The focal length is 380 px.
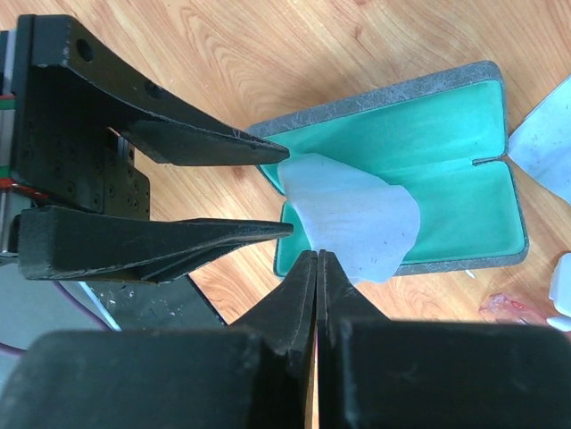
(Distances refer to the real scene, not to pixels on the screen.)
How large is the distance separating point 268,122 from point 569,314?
0.716ft

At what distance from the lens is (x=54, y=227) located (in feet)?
0.399

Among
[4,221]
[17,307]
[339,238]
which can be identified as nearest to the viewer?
[4,221]

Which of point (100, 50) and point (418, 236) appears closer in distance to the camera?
point (100, 50)

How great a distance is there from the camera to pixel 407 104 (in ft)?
0.680

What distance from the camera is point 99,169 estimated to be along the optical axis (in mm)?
169

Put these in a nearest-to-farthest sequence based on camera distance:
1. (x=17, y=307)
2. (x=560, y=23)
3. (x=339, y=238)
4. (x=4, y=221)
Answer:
(x=4, y=221) < (x=339, y=238) < (x=560, y=23) < (x=17, y=307)

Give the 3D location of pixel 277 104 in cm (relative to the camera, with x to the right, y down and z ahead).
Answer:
(-0.5, -8.5, 29.6)

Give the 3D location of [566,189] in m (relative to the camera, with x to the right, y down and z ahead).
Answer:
(0.175, -0.015, 0.223)

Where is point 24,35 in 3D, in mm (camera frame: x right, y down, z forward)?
(-86, -59, 132)

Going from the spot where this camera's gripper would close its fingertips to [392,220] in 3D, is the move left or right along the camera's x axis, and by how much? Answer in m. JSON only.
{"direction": "right", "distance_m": 0.045}

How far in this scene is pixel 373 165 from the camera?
25.6 cm

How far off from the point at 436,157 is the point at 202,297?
0.830 ft

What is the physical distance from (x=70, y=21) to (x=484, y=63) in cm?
18.4

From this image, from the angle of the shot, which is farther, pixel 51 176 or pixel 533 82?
pixel 533 82

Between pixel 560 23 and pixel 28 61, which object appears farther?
pixel 560 23

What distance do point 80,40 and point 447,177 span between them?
20.9cm

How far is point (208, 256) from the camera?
0.698ft

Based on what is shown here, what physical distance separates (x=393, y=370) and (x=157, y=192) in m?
0.363

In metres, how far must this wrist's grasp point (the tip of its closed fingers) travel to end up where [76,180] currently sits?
0.091

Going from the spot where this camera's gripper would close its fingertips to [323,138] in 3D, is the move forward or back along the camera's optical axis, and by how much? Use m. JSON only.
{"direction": "forward", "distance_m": 0.091}

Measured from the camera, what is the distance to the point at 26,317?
0.498 metres

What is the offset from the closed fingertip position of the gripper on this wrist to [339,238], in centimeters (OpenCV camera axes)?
(1.7, -0.7, 1.4)

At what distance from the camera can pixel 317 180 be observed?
219mm

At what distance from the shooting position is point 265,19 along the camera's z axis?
0.284 metres

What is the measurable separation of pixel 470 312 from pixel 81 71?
0.905ft

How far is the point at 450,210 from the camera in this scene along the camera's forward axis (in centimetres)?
23.3
